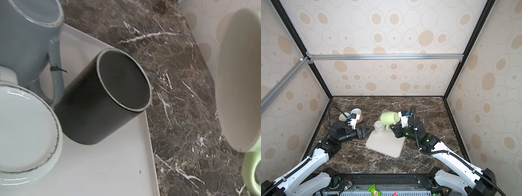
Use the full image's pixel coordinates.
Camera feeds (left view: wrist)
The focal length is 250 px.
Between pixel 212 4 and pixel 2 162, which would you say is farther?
pixel 212 4

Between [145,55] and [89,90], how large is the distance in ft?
0.90

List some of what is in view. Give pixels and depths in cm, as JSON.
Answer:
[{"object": "upright black mug", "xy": [105, 102], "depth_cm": 28.8}, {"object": "upside-down grey mug", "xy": [3, 32], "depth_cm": 26.0}]

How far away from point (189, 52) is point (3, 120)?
1.850 ft

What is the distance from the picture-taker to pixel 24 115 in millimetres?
231

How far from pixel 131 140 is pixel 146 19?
0.32 meters

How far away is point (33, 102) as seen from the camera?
0.24 meters

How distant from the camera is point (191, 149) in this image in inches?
19.71

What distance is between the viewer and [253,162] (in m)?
0.16

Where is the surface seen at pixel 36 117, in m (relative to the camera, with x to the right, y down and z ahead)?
(-0.076, 0.017, 0.237)

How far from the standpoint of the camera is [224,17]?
30.37 inches

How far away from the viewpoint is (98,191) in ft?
1.09

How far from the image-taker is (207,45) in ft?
2.68

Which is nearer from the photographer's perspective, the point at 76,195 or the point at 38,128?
the point at 38,128

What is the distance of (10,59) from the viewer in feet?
0.90

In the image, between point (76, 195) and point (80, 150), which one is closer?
point (76, 195)

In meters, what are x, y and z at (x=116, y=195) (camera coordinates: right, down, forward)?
(-0.016, 0.123, 0.344)
